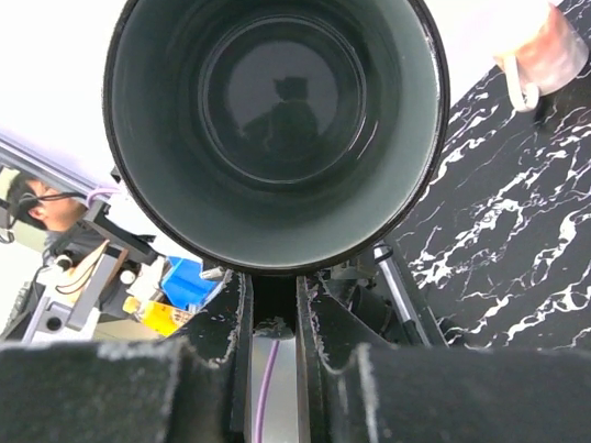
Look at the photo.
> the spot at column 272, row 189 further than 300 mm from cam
no
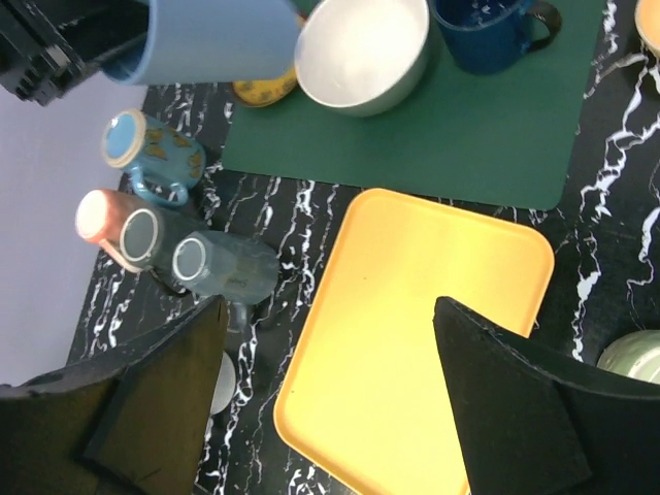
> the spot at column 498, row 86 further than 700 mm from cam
no
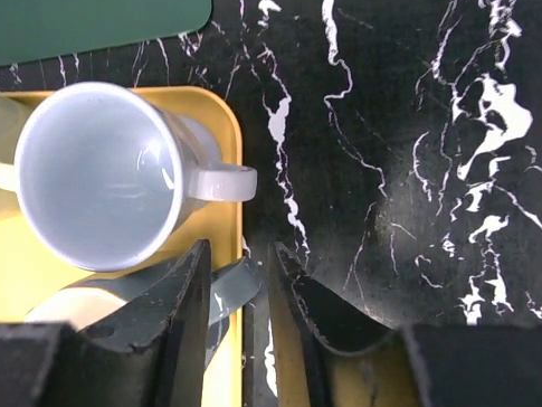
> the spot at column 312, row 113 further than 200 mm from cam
yes
